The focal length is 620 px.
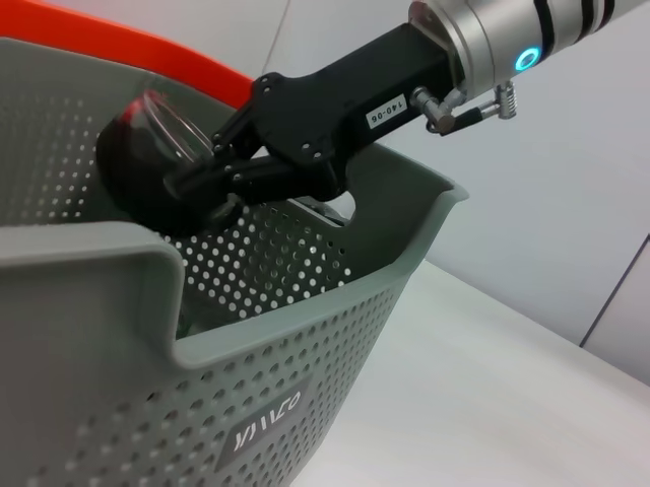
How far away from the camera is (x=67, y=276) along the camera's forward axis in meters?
0.108

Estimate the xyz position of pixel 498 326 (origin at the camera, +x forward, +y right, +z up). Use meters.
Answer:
(0.785, 0.226, -0.099)

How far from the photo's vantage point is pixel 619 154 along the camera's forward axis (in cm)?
82.6

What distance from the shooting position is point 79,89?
40.1 cm

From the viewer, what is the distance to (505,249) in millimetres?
906

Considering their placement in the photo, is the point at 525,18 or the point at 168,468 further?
the point at 525,18

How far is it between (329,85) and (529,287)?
0.670 metres

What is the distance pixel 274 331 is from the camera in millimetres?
190

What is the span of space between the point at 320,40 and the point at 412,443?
1.413 feet

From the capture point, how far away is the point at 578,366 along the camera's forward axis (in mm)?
767

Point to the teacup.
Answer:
[152,152]

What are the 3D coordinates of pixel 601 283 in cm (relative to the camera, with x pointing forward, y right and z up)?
(85.6, 38.7, -4.9)

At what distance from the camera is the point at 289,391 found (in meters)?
0.249

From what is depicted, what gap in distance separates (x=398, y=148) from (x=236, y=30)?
455 millimetres

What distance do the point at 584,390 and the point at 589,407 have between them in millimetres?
45

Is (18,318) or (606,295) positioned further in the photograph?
(606,295)

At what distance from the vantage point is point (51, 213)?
43.0 centimetres
